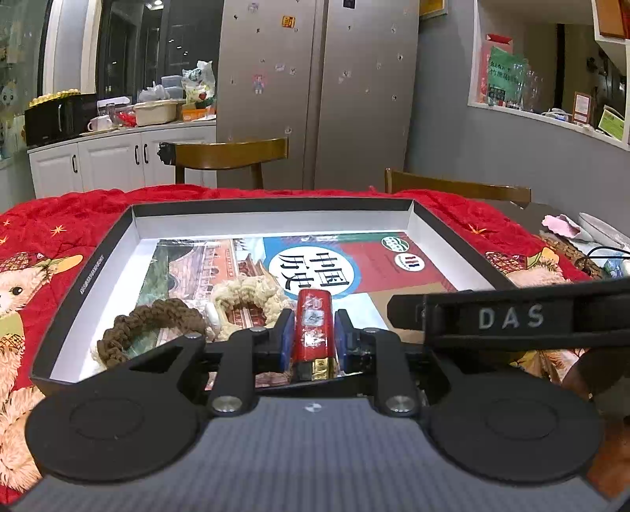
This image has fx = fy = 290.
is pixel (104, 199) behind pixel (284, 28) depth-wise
No
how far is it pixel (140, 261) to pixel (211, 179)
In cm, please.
I get 141.1 centimetres.
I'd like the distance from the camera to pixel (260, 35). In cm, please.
Its depth is about 98.8 centimetres.
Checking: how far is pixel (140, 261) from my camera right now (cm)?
23.7 centimetres.
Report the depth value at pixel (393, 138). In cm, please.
Its depth is about 134.4 centimetres.
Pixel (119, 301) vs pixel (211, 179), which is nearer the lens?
Going with pixel (119, 301).
